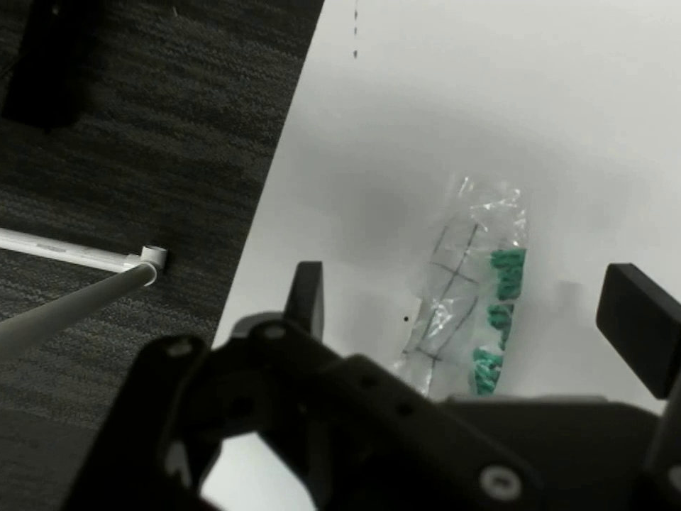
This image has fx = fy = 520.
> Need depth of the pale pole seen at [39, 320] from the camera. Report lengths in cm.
52.7 cm
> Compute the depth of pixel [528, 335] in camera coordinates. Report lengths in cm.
18.2 cm
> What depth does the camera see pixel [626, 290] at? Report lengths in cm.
14.2 cm
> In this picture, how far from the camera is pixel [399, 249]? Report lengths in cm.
17.8 cm
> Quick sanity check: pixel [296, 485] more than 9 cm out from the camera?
yep
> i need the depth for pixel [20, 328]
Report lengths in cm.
49.2 cm
